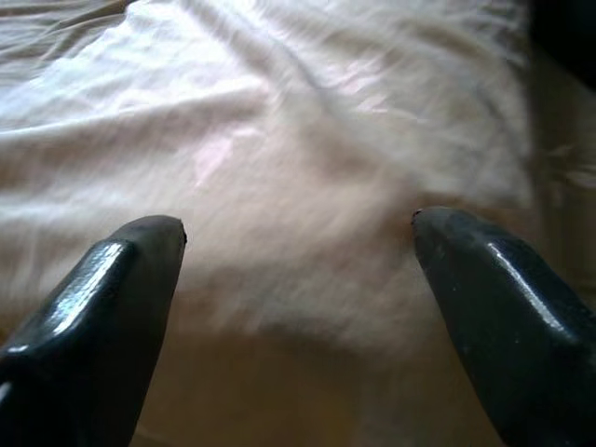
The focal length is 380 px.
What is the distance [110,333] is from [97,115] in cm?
17.3

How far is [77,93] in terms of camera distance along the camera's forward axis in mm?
234

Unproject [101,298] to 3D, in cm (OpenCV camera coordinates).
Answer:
(-3.2, 1.3, 6.1)

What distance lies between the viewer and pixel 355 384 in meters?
0.112

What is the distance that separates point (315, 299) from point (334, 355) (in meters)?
0.018

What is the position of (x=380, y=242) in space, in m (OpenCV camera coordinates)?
(0.029, 0.007, 0.125)

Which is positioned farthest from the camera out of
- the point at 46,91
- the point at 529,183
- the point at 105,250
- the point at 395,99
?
the point at 46,91

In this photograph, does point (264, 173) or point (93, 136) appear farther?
point (93, 136)

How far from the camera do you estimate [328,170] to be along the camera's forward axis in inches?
5.80

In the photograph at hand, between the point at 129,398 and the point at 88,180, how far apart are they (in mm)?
132

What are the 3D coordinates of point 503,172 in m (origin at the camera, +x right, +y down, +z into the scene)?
(0.079, -0.018, 0.140)

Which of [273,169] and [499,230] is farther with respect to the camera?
[273,169]

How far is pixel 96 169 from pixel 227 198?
74 millimetres

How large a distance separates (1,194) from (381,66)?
0.641 ft

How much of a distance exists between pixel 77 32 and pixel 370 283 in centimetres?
35.5

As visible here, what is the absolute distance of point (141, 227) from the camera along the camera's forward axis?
8.2 cm

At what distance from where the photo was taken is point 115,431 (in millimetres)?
64

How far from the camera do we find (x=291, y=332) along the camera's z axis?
4.63 inches

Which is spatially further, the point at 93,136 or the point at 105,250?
the point at 93,136

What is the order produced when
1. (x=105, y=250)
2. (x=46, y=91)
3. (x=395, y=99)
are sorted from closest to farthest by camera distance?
(x=105, y=250) < (x=395, y=99) < (x=46, y=91)

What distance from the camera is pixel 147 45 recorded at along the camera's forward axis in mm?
271

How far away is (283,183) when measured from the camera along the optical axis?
14.5 cm

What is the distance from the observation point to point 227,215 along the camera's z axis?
0.140 meters
